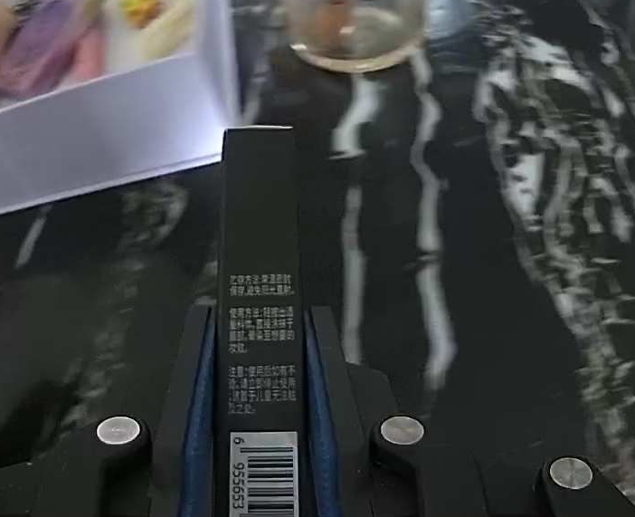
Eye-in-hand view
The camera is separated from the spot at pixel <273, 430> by 103 millimeters.
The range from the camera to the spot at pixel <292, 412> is 105 millimeters.
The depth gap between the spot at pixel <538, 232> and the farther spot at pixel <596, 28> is 60 millimeters.
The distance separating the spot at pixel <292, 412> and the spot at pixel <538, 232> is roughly 132 millimeters.
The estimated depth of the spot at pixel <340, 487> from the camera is 78 millimeters.
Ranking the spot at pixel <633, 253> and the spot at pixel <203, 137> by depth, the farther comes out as the spot at pixel <203, 137>.
